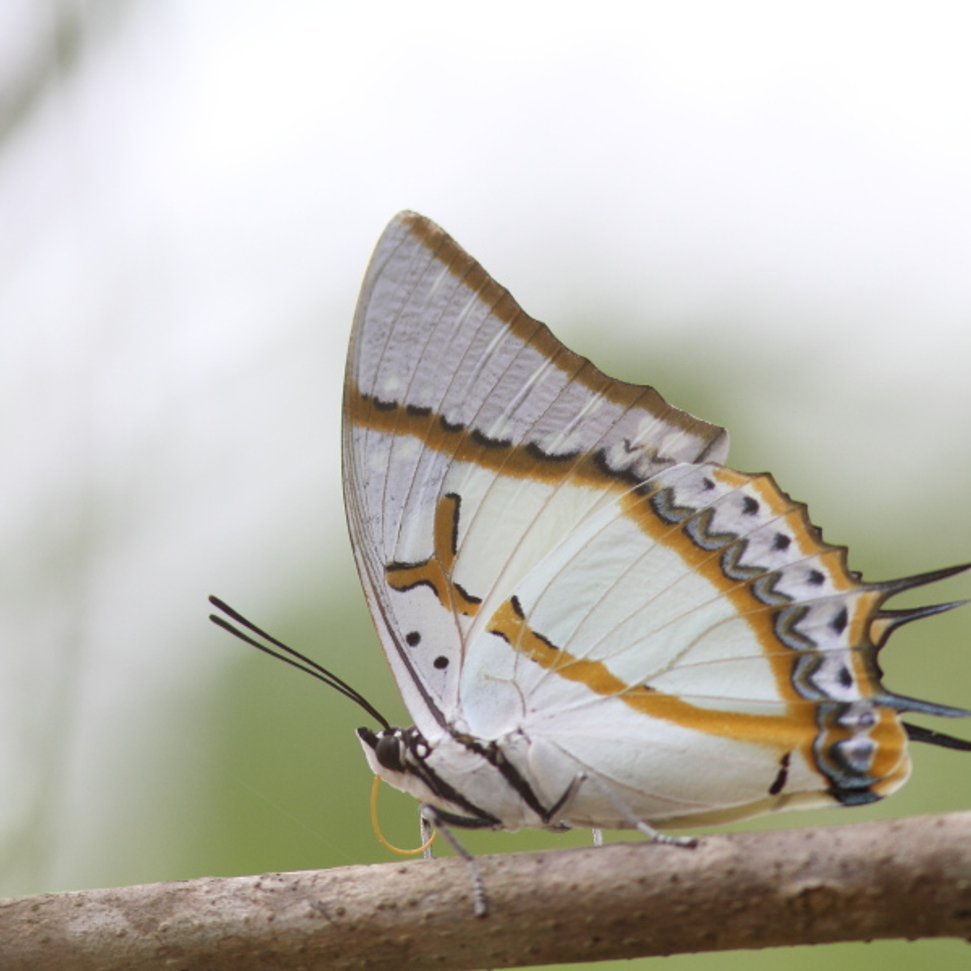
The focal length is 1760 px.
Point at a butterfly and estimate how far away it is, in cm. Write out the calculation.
Location: (593, 586)
Edges: (350, 348), (860, 805)
Apparent size = √((860 − 350)² + (805 − 348)²) = 685 px
Physical size ≈ 5.4 cm
Distance = focal length × physical size ÷ apparent size = 1760 × 5.4 ÷ 685 = 13.9 cm
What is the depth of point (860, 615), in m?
0.13
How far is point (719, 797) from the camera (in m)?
0.13
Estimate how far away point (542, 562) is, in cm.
14.1
